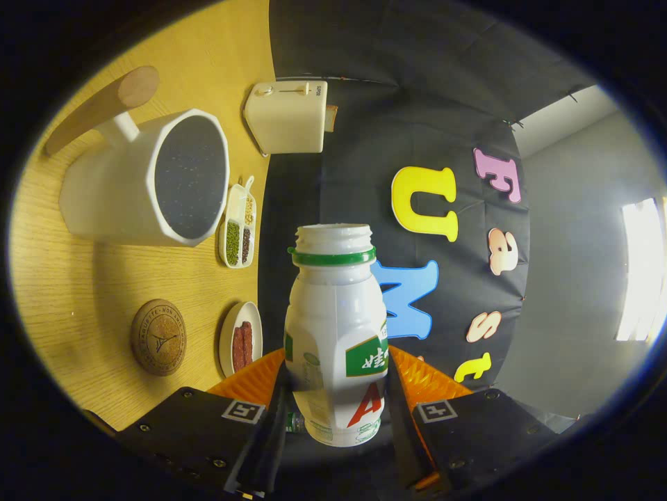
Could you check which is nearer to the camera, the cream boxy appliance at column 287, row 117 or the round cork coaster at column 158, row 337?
Going with the round cork coaster.

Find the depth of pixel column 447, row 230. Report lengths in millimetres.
Its depth is about 892 mm.

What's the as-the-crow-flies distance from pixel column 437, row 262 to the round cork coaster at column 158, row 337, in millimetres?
My estimate is 929 mm.

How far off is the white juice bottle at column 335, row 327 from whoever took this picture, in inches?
Its depth is about 3.7 in.

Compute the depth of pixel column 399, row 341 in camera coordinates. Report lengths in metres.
It's 0.813 m away.

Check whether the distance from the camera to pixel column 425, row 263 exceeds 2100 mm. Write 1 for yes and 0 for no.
0

